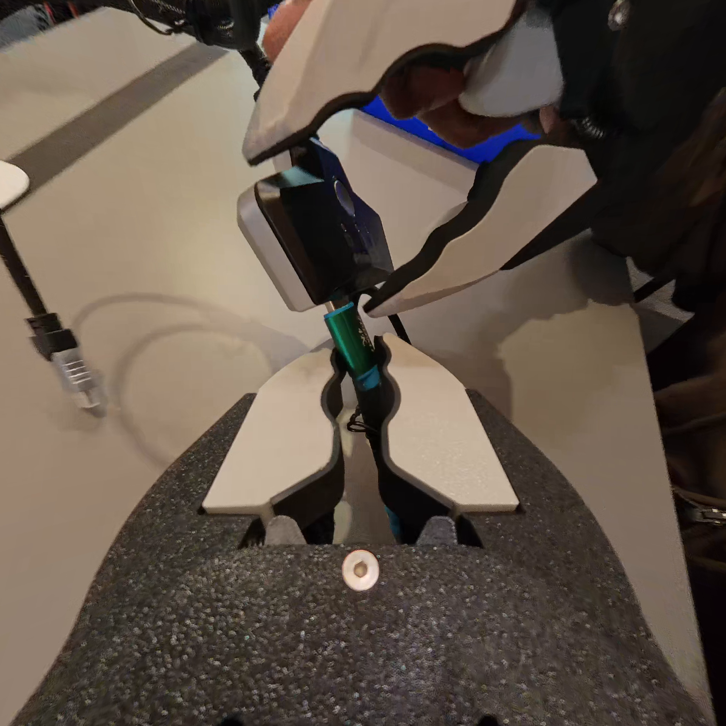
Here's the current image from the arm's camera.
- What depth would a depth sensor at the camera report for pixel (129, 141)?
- 31.2 cm.
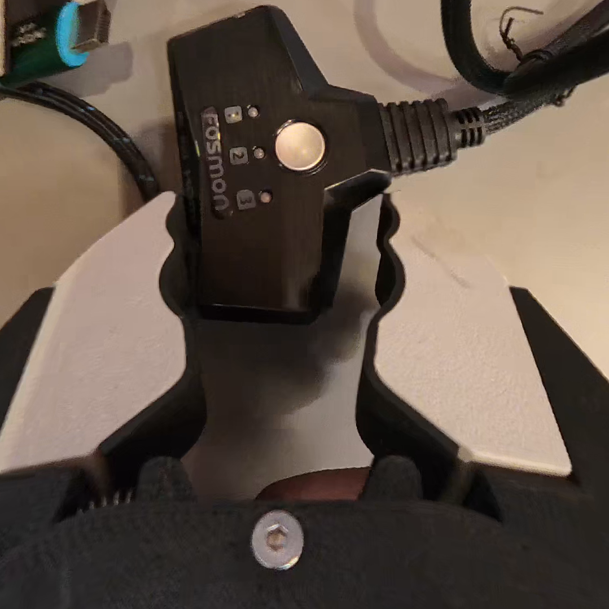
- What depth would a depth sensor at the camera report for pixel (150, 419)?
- 7.0 cm.
